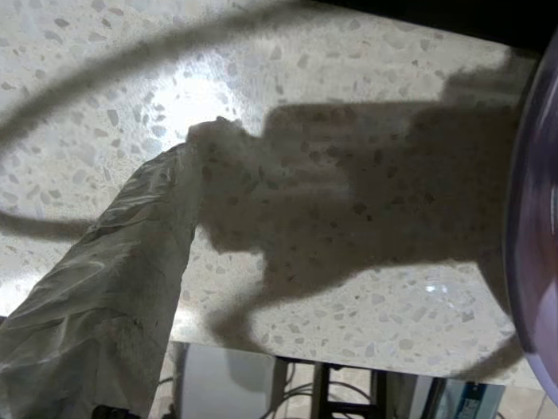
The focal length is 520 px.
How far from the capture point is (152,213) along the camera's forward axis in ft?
0.338

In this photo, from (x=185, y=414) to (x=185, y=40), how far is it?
94.0 centimetres

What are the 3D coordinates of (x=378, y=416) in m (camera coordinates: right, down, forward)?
(0.146, 0.299, 0.747)

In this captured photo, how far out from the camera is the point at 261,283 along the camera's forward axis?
5.94 inches

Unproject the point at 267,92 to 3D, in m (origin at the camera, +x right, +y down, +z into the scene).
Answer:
(-0.002, -0.029, 0.130)

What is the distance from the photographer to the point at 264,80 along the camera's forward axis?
5.07 inches

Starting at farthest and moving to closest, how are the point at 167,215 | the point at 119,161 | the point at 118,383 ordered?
the point at 119,161, the point at 167,215, the point at 118,383

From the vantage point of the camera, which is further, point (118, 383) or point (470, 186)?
point (470, 186)

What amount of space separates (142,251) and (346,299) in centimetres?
7.3

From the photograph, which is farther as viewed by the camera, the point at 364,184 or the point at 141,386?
the point at 364,184

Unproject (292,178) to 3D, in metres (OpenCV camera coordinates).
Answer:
(0.004, -0.008, 0.138)

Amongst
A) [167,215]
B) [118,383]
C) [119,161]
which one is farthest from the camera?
[119,161]

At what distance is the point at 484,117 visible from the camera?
0.125 m

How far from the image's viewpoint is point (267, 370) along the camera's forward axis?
2.965 ft

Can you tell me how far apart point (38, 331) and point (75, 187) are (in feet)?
0.233

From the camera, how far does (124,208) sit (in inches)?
4.13

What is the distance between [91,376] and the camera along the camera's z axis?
7.4cm

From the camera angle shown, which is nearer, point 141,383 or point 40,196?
point 141,383

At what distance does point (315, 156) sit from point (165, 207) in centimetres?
4.5

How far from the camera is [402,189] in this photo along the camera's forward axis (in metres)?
0.136

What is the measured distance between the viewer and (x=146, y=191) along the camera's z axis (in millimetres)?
110

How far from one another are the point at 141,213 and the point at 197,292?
55 millimetres

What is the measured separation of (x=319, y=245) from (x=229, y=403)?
86.8cm
